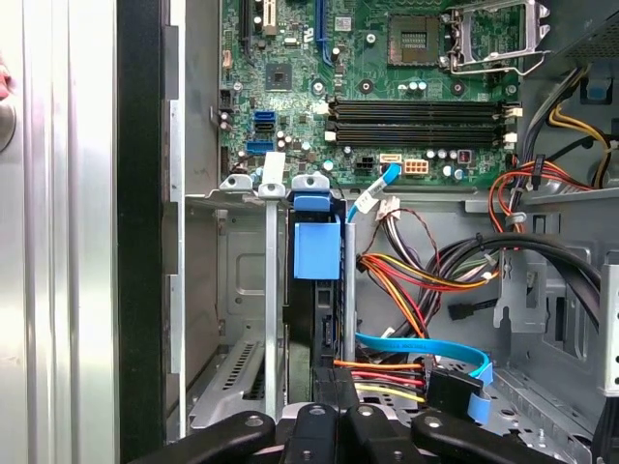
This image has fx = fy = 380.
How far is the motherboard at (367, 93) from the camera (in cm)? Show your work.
Real size: about 24.4 cm
Opposite edges: (220, 93), (517, 93)
Size in the image = 517 - 220 = 297 px
Distance = focal length * real size / size in the image = 380 * 24.4 / 297 = 31.2 cm
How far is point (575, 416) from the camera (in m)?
0.24
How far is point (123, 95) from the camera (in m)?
0.16
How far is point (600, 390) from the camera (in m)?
0.18
